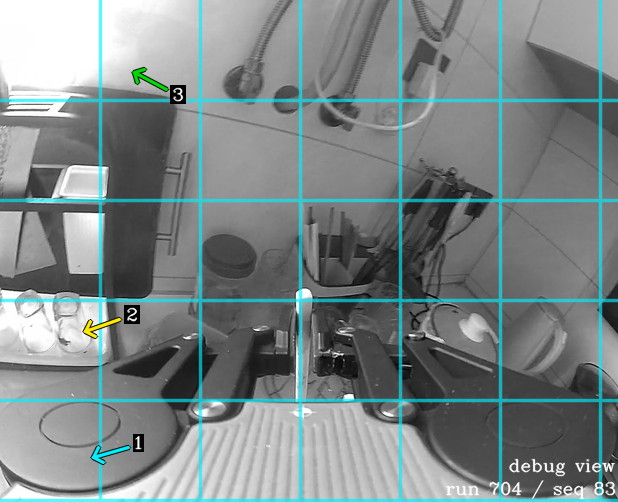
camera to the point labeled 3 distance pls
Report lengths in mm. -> 316
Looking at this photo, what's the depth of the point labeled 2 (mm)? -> 395
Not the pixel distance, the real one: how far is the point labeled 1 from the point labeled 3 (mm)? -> 426
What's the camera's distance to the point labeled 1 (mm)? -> 38
